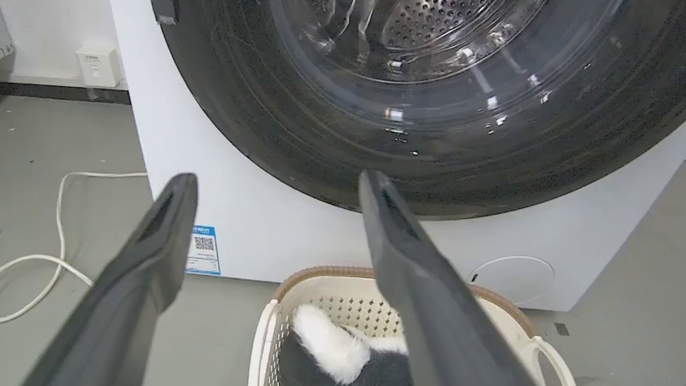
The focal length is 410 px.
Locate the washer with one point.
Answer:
[276, 181]

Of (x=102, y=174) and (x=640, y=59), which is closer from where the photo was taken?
(x=640, y=59)

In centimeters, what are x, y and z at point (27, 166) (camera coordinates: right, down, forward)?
(-69.9, -5.5, 82.2)

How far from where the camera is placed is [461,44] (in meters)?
0.420

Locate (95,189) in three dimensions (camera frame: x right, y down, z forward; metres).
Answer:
(-0.509, -0.005, 0.788)

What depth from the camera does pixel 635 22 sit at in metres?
0.344

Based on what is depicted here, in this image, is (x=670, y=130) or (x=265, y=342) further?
(x=265, y=342)

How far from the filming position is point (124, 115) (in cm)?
99.8

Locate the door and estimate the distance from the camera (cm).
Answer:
(276, 122), 40.6 cm

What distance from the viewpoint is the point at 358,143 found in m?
0.427

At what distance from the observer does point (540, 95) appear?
15.91 inches

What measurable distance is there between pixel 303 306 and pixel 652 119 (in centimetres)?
38.1

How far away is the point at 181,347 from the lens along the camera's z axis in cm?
56.4

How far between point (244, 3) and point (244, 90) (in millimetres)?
79

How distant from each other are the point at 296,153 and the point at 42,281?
1.673ft

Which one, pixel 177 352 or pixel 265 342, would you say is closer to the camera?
pixel 265 342

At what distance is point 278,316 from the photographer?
466 millimetres

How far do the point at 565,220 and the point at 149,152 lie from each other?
1.661 feet

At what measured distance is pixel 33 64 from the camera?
0.971m
